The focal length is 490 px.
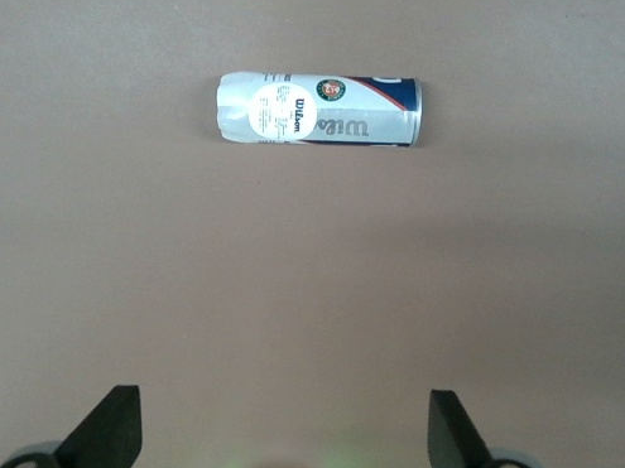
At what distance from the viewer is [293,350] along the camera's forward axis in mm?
670

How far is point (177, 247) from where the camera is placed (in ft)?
2.059

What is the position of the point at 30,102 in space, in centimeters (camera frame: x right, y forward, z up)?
(-33.2, 57.5, 15.5)

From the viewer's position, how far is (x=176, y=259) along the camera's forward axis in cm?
63.2

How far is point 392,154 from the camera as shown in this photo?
59.0cm

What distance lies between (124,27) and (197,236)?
25.7cm

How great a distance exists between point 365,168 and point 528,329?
0.316 metres

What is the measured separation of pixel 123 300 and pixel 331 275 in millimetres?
278

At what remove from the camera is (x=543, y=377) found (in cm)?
68.0

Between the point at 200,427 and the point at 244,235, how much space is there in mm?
302

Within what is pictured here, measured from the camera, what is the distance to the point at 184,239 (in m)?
0.624

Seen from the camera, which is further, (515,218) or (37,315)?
(37,315)

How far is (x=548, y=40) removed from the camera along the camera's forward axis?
1.806 feet

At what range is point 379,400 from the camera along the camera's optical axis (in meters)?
0.693

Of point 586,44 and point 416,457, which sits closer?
point 586,44

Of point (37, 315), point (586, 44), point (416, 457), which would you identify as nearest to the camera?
point (586, 44)

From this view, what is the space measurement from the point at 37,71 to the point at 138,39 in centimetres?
12.6

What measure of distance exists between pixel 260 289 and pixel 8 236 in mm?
329

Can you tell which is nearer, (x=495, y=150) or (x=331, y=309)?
(x=495, y=150)

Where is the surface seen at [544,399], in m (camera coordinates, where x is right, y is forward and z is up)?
(0.331, 0.690, -0.236)

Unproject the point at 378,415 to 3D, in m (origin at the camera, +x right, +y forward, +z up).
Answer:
(0.094, 0.701, -0.261)

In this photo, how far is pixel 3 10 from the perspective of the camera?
0.546m

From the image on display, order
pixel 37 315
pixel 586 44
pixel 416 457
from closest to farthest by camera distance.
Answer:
pixel 586 44 → pixel 37 315 → pixel 416 457
